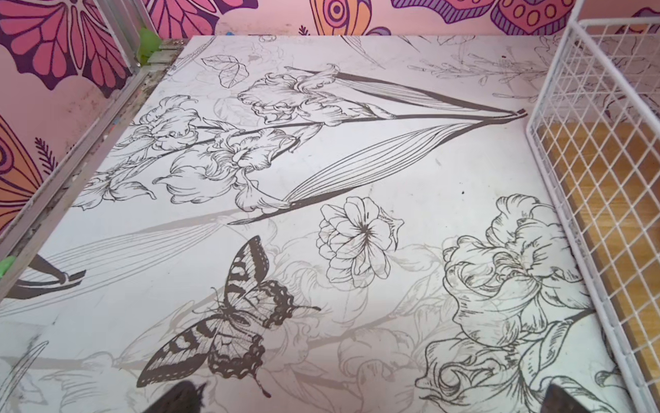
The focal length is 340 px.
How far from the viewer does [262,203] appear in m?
0.25

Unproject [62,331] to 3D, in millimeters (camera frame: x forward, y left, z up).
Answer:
(205, 143, -64)

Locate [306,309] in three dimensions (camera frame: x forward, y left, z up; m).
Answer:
(0.193, 0.012, -0.054)

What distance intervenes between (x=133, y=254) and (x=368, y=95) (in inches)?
8.57

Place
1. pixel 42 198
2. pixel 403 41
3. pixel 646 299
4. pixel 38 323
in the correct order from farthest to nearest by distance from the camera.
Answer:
pixel 403 41, pixel 42 198, pixel 38 323, pixel 646 299

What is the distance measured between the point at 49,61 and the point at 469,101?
40.0cm

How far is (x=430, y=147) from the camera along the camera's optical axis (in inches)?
10.34

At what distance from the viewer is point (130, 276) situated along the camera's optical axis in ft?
0.73

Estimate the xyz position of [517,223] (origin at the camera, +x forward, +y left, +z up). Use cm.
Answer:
(21.0, -12.3, -1.0)

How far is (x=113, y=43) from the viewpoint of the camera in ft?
1.45

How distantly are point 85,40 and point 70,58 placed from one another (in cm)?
3.3

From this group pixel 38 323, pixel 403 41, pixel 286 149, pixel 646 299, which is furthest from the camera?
pixel 403 41

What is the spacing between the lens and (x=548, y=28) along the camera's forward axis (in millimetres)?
374

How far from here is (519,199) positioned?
0.22 m

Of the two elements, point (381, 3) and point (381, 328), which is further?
point (381, 3)

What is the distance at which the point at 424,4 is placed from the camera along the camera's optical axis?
38.6 cm

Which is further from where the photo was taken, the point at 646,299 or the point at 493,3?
the point at 493,3

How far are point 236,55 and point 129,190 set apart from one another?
0.19 metres

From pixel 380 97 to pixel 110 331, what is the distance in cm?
25.2

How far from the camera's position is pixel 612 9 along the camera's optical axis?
1.143 feet

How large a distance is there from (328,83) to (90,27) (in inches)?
10.97

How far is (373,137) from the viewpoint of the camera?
0.28 meters
